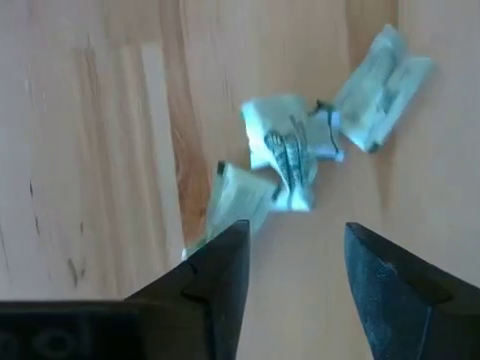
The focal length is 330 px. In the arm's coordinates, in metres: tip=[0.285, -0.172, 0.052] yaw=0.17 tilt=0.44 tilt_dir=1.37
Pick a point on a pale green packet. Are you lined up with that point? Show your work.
Pale green packet: pixel (244, 193)
Going straight down, the gripper lands at: (274, 227)
Error right in the image: about -0.015 m
Error up in the image: about 0.017 m
Image right, in the arm's axes = (cos(yaw), sin(yaw)) = (cos(0.17), sin(0.17)) = (0.986, 0.169)
Image up, in the arm's axes = (-sin(yaw), cos(yaw)) = (-0.169, 0.986)
Move = error right * image right + error up * image up = -0.015 * (0.986, 0.169) + 0.017 * (-0.169, 0.986) = (-0.018, 0.014) m
Goal = tip + move = (0.285, -0.172) + (-0.018, 0.014) = (0.267, -0.158) m
Distance to move = sqrt((-0.018)^2 + 0.014^2) = 0.023 m
Lined up (within 0.02 m)? 0.023 >= 0.02, so no
